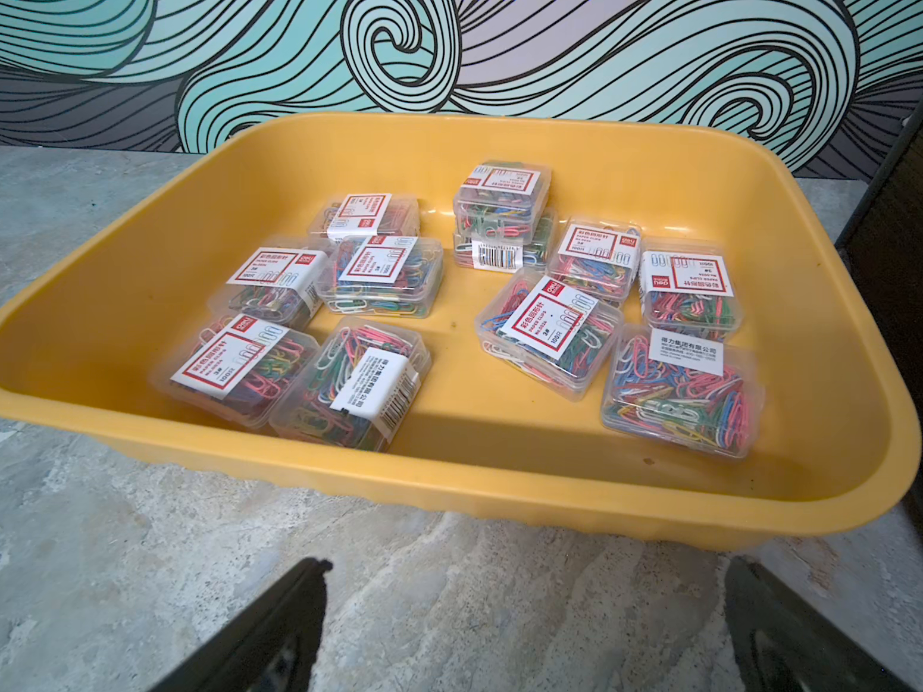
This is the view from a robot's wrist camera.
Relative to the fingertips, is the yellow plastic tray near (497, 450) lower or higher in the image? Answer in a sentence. The yellow plastic tray near (497, 450) is higher in the image.
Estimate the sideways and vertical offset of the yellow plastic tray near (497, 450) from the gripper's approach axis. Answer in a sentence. It's 1.1 cm to the left and 4.5 cm down in the gripper's frame.
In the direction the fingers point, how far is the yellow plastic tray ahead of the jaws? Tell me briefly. 10.0 cm from the fingertips.
